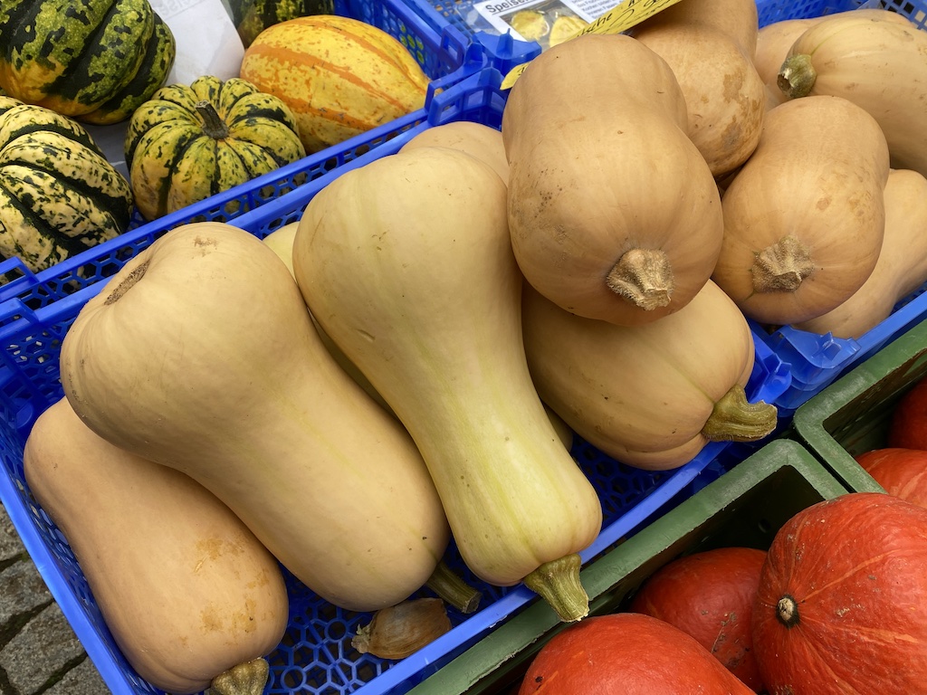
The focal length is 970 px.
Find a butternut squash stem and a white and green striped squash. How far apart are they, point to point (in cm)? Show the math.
Butternut squash stem: at (740, 418), depth ~ 50.7 cm
White and green striped squash: at (205, 142), depth ~ 66.9 cm
Difference across the image ~ 37.0 cm
Depth difference = 66.9 - 50.7 = 16.2 cm
Distance = sqrt(difference across the image**2 + depth difference**2) = sqrt(37.0**2 + 16.2**2) = 40.4 cm
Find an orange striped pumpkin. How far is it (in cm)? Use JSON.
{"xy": [336, 76], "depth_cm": 73.2}
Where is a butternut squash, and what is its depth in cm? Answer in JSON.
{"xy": [453, 355], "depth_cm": 47.8}
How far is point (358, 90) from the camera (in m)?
0.730
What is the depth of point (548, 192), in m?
0.437
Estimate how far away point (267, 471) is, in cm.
47.5
